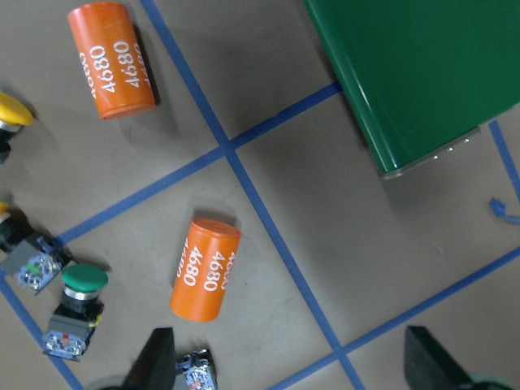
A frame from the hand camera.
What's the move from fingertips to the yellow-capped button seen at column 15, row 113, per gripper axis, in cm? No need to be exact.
left: 21 centimeters, up: 11 centimeters and forward: 15 centimeters
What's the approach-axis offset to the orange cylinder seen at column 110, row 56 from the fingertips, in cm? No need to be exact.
14 centimeters
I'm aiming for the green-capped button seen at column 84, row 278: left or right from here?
left
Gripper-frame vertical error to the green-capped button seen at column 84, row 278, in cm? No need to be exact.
down: 3 centimeters
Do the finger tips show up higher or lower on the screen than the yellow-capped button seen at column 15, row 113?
lower
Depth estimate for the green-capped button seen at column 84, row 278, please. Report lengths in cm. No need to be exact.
32 centimeters
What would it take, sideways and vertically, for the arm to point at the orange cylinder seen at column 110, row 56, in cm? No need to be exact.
left: 13 centimeters and up: 15 centimeters
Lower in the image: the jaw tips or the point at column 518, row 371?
the point at column 518, row 371
